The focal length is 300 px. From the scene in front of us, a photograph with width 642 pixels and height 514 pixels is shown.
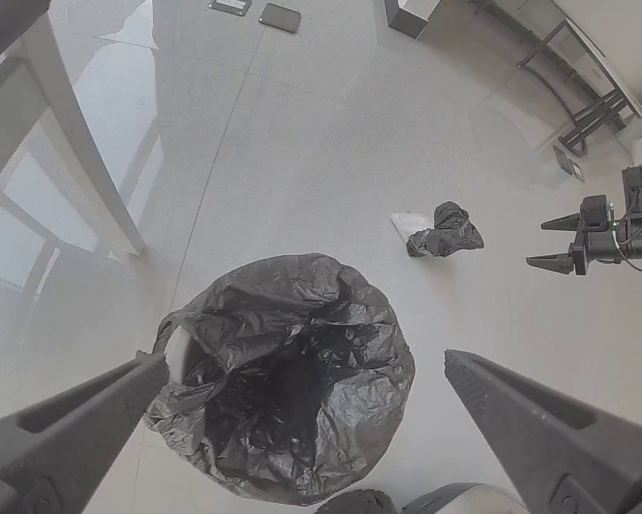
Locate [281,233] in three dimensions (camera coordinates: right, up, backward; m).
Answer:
(-0.074, 0.044, -0.553)

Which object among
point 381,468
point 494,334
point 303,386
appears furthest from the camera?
point 494,334

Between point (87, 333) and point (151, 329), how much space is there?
0.105m

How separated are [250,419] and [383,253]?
1.434 feet

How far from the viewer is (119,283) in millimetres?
419

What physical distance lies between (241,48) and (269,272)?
68.9cm

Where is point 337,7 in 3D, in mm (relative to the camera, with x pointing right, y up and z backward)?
(83, 922, -880)

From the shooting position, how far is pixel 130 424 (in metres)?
0.073

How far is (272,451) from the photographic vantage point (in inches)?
10.21

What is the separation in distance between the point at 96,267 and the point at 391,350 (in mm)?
454

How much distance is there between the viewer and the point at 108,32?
1.676ft

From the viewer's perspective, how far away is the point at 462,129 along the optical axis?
0.895 m

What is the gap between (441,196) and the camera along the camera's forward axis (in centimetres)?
75.3

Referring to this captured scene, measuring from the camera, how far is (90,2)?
50.6 cm

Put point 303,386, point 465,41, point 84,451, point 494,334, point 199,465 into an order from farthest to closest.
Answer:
point 465,41
point 494,334
point 303,386
point 199,465
point 84,451

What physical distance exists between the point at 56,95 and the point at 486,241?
899 mm

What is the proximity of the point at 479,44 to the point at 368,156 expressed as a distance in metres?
1.303

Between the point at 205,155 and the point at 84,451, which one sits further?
the point at 205,155

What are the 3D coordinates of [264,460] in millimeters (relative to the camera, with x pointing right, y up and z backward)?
(-48, -187, -245)

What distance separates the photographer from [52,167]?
1.331ft

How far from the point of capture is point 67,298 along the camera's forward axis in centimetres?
37.9

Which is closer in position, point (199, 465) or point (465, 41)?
point (199, 465)

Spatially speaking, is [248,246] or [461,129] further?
[461,129]
